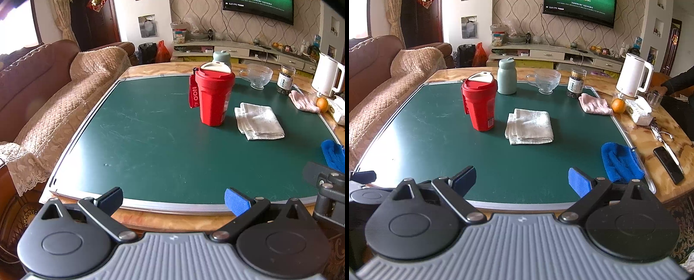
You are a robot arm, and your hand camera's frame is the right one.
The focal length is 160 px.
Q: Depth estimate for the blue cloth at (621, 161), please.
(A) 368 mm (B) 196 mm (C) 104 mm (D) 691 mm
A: A
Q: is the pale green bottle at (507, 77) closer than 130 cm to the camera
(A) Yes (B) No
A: A
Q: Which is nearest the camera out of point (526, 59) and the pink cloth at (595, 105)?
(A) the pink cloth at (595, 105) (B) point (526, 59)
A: A
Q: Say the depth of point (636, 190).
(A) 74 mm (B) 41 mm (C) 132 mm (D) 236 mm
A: A
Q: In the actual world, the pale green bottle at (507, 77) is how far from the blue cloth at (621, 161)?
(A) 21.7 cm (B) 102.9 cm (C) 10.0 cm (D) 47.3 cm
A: D
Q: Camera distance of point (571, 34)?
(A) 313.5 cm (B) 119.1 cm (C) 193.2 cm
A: C
